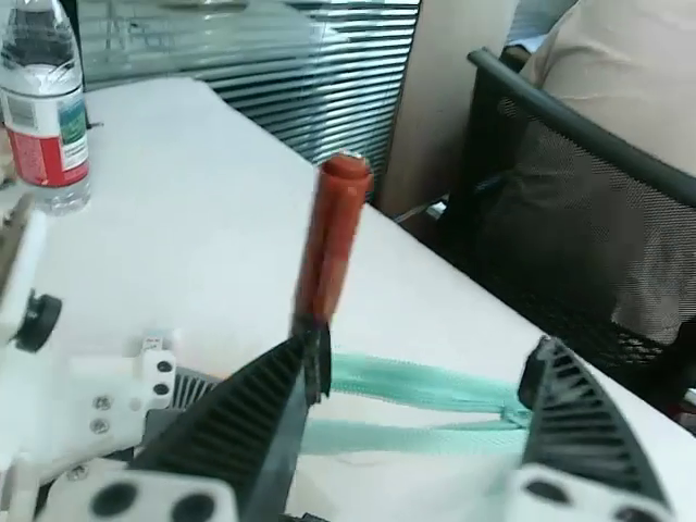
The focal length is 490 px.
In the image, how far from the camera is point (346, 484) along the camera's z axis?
36.3cm

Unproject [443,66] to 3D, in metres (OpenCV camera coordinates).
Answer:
(0.204, -0.471, 1.191)

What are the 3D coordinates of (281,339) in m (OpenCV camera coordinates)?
(-0.071, 0.071, 0.445)

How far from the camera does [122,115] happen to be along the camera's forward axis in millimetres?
664

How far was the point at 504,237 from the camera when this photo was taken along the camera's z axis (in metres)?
0.74

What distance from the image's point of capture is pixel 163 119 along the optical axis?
682 mm

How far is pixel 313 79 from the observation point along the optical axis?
100.7cm

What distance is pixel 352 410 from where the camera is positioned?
410 millimetres

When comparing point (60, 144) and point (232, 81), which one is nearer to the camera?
point (60, 144)

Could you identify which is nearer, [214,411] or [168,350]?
[214,411]

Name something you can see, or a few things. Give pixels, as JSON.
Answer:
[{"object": "water bottle", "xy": [42, 103]}, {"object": "pen", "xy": [330, 234]}]

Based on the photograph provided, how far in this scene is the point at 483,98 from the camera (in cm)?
62.6

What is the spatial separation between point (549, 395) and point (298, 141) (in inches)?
40.72

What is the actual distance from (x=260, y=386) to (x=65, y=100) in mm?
451

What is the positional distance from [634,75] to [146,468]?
0.79 metres

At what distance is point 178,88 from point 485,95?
18.25 inches

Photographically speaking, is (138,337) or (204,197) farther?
(204,197)

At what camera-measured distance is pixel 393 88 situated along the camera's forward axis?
3.849 ft
